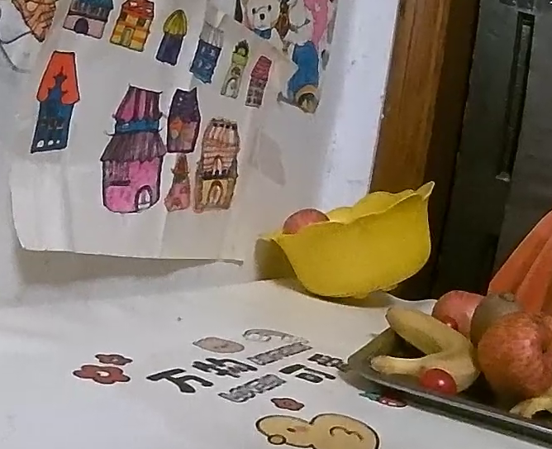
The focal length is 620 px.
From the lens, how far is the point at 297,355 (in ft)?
1.445

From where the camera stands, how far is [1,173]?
39.8 centimetres

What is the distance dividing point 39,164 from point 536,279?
0.898m

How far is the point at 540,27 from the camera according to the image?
1.029 metres

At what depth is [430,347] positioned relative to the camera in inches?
19.11

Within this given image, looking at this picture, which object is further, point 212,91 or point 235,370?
point 212,91

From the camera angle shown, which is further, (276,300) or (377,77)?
(377,77)

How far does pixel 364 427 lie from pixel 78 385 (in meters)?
0.154

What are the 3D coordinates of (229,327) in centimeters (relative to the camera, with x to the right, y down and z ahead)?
(-3.8, 8.3, 49.1)

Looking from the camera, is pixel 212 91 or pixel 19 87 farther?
pixel 212 91

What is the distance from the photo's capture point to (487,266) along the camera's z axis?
41.68 inches

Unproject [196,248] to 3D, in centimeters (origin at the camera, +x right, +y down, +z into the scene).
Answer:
(-8.1, 2.4, 62.7)

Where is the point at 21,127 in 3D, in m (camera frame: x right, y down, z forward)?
(-0.177, -0.076, 0.408)

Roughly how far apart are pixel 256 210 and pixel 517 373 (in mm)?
416

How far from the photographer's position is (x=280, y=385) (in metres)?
0.363

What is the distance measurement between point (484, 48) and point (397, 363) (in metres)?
0.824

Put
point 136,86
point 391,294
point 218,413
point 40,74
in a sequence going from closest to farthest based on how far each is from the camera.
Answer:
point 218,413, point 40,74, point 136,86, point 391,294

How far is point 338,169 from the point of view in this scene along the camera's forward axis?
0.921 meters

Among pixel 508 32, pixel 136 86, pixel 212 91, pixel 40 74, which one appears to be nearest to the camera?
pixel 40 74

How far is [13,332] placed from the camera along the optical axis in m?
0.357

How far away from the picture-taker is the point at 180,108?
56.5 cm

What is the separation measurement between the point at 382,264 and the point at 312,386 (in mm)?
330

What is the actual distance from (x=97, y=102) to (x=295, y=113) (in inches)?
14.08
